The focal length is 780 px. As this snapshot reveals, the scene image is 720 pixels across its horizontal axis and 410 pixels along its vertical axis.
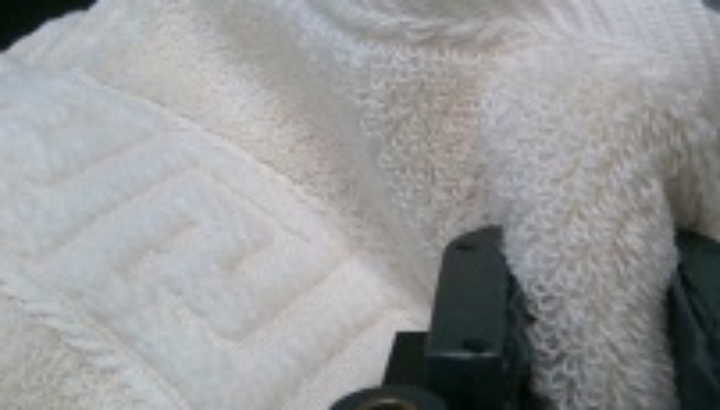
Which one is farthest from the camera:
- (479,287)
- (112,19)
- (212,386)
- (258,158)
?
(112,19)

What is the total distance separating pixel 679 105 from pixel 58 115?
0.383 feet

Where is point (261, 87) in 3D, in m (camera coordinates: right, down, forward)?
(-0.017, -0.021, 0.148)

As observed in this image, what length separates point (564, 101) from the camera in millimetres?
88

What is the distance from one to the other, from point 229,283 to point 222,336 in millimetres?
11

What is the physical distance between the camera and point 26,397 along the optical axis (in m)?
0.109

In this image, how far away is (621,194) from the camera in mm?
81

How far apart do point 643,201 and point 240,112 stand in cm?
9.1

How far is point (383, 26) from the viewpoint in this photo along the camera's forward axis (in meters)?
0.112

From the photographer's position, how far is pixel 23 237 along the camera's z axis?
129mm

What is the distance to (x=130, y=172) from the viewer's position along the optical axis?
14.2 centimetres

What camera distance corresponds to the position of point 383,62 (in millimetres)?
112

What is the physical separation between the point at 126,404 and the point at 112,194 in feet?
0.141

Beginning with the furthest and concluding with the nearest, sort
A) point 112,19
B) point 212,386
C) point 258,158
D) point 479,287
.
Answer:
point 112,19 → point 258,158 → point 212,386 → point 479,287

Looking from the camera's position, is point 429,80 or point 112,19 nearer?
point 429,80

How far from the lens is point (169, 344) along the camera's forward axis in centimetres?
11.0

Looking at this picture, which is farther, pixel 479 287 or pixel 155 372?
pixel 155 372

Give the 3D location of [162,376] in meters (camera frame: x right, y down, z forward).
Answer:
(-0.025, 0.022, 0.106)

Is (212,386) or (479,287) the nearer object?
(479,287)

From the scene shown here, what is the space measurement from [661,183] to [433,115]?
3.4 centimetres

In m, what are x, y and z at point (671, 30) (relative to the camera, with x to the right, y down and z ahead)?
(0.038, -0.022, 0.091)

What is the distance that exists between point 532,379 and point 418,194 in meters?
0.035

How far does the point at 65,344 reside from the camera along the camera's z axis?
0.112 meters
